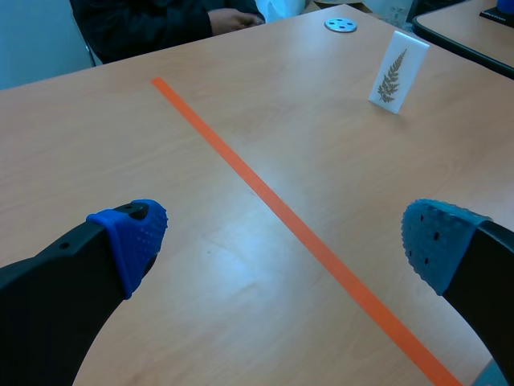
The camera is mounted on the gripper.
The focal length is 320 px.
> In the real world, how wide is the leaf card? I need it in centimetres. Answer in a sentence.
The real width of the leaf card is roughly 5.6 centimetres.
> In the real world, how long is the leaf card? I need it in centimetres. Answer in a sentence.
The longest visible dimension of the leaf card is 11.5 centimetres.
